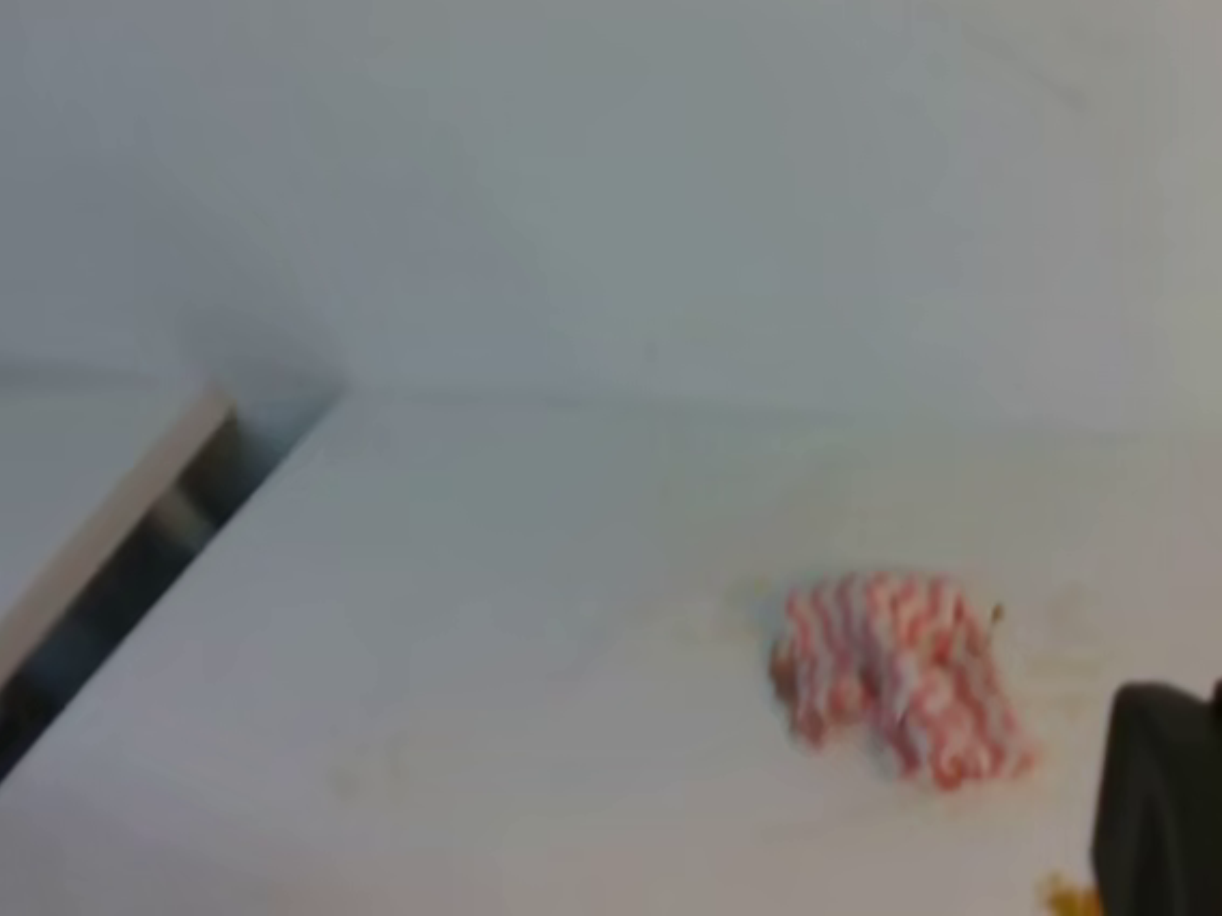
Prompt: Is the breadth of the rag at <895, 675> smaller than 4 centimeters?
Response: No

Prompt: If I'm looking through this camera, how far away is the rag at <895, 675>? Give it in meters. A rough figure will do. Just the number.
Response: 0.54

